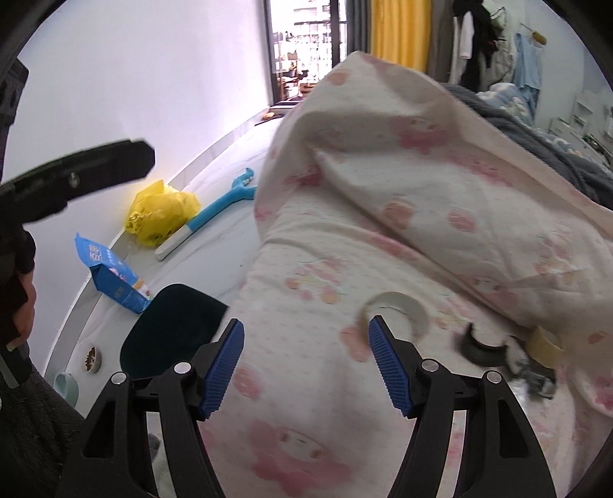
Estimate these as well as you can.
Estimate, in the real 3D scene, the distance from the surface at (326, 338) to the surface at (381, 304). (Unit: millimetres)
roughly 55 millimetres
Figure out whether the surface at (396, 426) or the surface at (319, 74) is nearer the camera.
the surface at (396, 426)
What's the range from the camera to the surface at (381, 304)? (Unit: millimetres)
roughly 186 millimetres
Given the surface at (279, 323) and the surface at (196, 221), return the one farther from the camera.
the surface at (196, 221)
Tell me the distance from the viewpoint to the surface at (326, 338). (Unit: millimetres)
roughly 170 millimetres
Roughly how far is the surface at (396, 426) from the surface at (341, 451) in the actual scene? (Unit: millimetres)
roughly 41 millimetres
